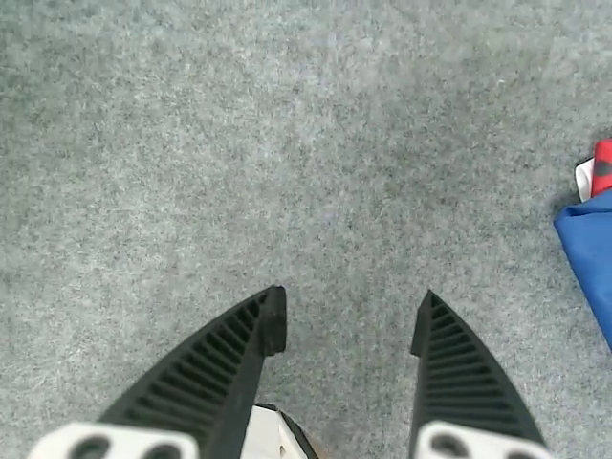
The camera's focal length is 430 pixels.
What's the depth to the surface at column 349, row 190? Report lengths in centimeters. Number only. 24.3
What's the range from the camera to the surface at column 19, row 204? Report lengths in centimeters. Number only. 22.7
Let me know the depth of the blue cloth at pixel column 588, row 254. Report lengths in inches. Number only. 9.0
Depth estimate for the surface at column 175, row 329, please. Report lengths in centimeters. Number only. 24.1
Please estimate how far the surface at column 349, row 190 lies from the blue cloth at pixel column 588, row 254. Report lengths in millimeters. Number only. 130
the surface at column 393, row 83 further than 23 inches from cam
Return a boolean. False
